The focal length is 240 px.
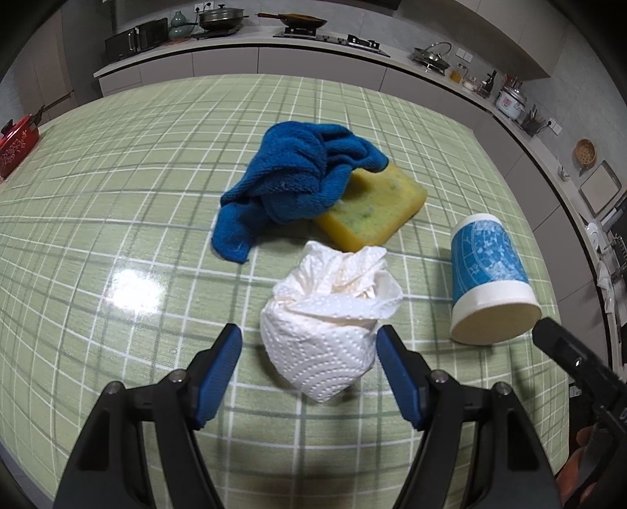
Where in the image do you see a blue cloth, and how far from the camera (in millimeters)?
[298,172], 135 millimeters

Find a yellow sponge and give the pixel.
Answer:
[376, 208]

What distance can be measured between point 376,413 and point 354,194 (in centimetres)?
15.2

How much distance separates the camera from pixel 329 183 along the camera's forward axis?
0.144 metres

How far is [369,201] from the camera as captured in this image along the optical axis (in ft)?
0.563

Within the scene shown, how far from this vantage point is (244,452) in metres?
0.098

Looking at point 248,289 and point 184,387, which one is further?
point 248,289

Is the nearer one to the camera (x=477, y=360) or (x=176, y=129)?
(x=477, y=360)

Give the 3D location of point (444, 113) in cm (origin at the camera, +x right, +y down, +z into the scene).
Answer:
(97.1, -108.2, 121.3)

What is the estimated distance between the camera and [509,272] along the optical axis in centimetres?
11.4

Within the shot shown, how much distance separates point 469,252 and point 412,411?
0.123 metres

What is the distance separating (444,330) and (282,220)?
0.141 m

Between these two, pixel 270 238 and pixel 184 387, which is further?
pixel 270 238

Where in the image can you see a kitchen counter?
(235, 47)

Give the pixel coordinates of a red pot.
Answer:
(18,145)

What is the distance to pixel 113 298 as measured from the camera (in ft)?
0.411

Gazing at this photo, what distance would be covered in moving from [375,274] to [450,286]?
0.305 feet

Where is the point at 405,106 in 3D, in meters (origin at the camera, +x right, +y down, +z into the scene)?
(0.180, -0.291, 0.335)

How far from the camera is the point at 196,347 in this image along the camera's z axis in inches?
4.87

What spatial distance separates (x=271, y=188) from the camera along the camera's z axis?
5.55 inches

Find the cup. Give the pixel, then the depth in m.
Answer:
[490,282], 0.117 m

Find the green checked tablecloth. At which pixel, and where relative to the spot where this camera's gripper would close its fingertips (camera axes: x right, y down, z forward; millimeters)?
[118, 204], offset (-171, -92, 32)

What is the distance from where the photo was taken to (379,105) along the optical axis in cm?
31.1
